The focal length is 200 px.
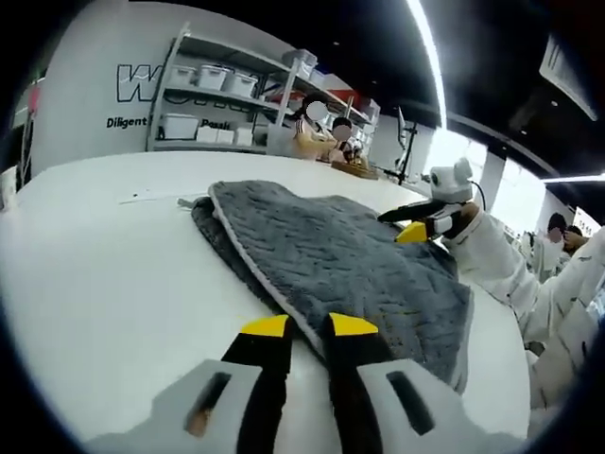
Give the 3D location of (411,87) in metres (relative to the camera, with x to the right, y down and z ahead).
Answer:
(2.349, -3.104, 3.191)

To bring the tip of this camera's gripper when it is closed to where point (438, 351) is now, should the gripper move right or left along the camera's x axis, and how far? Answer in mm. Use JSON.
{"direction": "right", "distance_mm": 103}

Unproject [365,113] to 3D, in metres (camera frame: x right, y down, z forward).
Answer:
(1.483, -2.833, 4.302)

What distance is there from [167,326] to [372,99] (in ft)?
19.093

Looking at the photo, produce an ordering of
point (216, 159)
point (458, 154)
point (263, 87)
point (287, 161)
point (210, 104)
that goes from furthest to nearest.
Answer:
1. point (458, 154)
2. point (263, 87)
3. point (210, 104)
4. point (287, 161)
5. point (216, 159)

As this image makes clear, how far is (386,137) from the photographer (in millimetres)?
5192

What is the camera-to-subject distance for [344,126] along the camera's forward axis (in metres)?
1.954

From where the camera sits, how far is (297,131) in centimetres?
146.0

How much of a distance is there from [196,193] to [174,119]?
197.5 centimetres

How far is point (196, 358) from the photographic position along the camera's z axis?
8.1 cm

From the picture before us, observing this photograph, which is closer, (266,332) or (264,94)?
(266,332)

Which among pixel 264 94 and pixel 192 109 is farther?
pixel 264 94

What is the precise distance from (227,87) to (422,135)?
5.385 meters

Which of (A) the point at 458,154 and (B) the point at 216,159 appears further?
(A) the point at 458,154

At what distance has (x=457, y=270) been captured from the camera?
0.918ft

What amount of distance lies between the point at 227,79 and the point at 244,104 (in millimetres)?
767

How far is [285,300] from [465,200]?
0.321m

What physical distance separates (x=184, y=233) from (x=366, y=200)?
20.29 inches

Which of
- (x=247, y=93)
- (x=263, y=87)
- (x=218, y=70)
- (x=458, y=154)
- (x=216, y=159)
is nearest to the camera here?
(x=216, y=159)

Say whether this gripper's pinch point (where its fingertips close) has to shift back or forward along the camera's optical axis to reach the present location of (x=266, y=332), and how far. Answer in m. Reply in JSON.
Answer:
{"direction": "back", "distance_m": 0.037}

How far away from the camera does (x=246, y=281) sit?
152 millimetres

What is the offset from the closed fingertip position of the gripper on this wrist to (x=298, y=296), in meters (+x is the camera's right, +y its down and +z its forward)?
(-0.003, -0.002, 0.008)

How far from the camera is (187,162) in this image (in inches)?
20.71

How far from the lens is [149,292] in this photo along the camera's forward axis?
0.352 feet

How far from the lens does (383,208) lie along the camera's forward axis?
543 millimetres

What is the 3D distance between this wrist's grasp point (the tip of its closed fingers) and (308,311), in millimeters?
7

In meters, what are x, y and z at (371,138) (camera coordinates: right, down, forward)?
(1.585, -2.160, 4.389)
